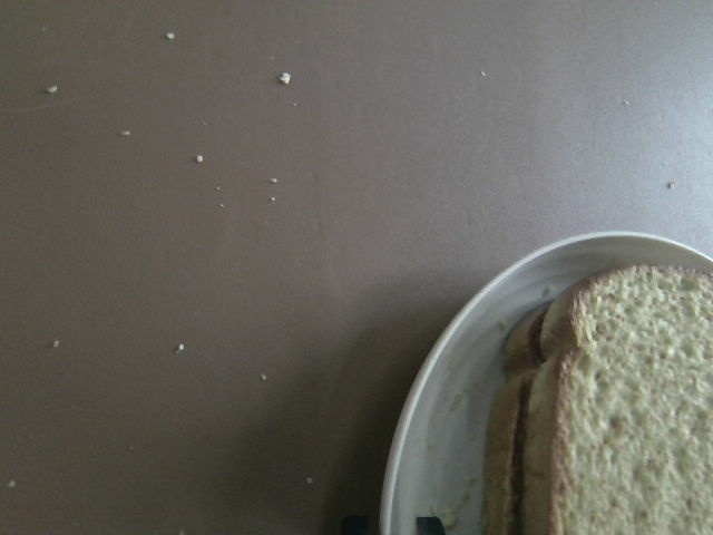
Input: Identify the one closer to the camera: the spot at <682, 25> or the spot at <641, 347>. Answer in a sentence.
Output: In the depth comparison of the spot at <682, 25> and the spot at <641, 347>, the closer one is the spot at <641, 347>.
Input: Identify the one closer to the camera: the spot at <606, 371> or the spot at <627, 79>. Answer in a sentence.
Output: In the depth comparison of the spot at <606, 371> and the spot at <627, 79>, the closer one is the spot at <606, 371>.
Input: Identify the one closer to the camera: the spot at <644, 370> or the spot at <547, 137>. Answer in a sentence.
Output: In the depth comparison of the spot at <644, 370> and the spot at <547, 137>, the closer one is the spot at <644, 370>.
Input: Give me the depth of the spot at <308, 232>. Tell me briefly.
Output: The camera depth at the spot at <308, 232> is 0.18 m.
Input: Distance between the spot at <627, 79> and the spot at <606, 371> please
Answer in a sentence.
Output: A straight line from the spot at <627, 79> to the spot at <606, 371> would be 0.15 m long.
